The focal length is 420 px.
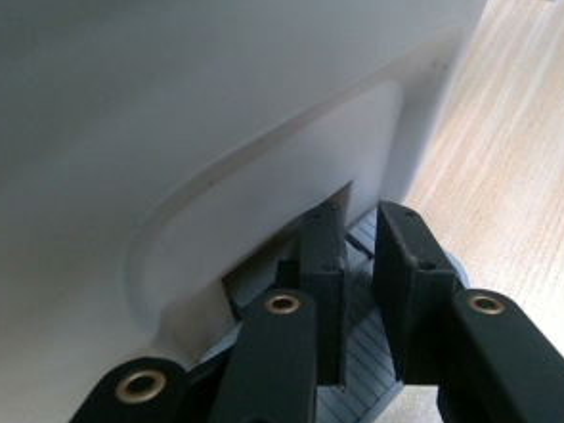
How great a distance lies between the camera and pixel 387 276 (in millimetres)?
86

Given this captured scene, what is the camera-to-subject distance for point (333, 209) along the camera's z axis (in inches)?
3.61

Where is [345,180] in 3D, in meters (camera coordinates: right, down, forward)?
(0.014, -0.007, 0.090)

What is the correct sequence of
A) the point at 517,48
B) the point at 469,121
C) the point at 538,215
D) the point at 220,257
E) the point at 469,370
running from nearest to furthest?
the point at 469,370, the point at 220,257, the point at 538,215, the point at 469,121, the point at 517,48

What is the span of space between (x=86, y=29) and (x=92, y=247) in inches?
1.01

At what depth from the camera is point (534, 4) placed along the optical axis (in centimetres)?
21.4

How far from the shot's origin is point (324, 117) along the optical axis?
0.066 metres

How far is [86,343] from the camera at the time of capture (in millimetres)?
63

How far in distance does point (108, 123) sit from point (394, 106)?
5.4cm

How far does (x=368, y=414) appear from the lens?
8.6 centimetres

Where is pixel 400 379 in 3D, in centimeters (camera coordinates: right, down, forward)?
(2.1, 3.0, 7.3)

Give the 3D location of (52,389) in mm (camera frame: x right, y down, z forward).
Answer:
(-34, 27, 66)

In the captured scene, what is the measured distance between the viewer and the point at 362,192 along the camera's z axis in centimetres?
10.1

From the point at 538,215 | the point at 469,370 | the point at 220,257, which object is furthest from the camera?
the point at 538,215

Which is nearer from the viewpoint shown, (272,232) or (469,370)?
(469,370)

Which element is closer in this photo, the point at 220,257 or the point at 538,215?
the point at 220,257

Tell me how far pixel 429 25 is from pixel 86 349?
0.243 feet

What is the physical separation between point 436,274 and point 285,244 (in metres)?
0.037

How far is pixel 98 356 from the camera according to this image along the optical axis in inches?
2.67

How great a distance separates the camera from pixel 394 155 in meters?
0.098

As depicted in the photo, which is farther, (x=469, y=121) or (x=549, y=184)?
(x=469, y=121)

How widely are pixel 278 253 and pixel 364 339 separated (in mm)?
28

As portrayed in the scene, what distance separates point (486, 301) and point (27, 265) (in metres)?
0.062
